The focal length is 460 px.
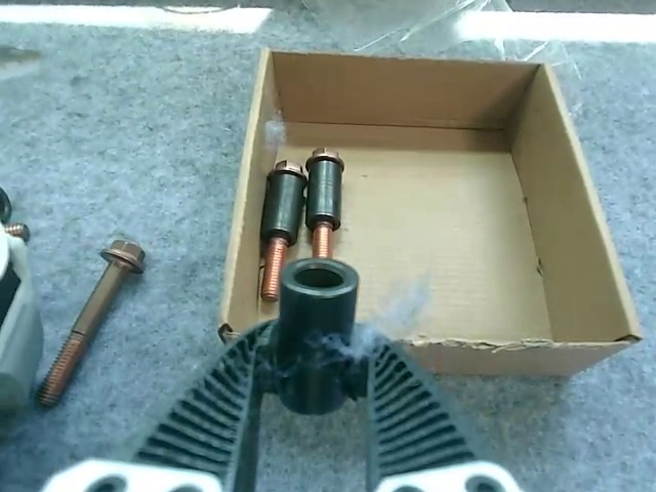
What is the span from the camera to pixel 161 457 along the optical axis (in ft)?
0.265

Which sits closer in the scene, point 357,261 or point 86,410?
point 86,410

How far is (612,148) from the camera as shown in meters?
0.286

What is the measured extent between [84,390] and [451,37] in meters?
0.311

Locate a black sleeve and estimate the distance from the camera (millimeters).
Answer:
(319, 309), 105 millimeters

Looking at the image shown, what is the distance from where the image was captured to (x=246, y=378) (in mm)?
102

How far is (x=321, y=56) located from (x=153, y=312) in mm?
152

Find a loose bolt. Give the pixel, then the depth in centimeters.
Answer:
[93, 319], 20.3 centimeters

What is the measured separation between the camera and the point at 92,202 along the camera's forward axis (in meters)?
0.243

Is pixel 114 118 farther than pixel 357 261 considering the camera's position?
Yes

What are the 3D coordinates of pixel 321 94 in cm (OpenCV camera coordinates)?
(-1.0, -8.6, 26.1)

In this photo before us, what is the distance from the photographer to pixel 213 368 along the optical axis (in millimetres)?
101

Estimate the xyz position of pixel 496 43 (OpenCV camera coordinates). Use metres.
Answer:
(0.112, -0.145, 0.332)

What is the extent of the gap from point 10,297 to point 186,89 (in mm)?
175

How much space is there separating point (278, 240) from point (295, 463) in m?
0.097

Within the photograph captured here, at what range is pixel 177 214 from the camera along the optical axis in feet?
0.794

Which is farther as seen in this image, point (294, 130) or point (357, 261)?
point (294, 130)

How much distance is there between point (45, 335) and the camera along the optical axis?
0.206 metres

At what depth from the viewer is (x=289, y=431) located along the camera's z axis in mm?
191

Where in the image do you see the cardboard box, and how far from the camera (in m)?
(574, 257), 0.206 m
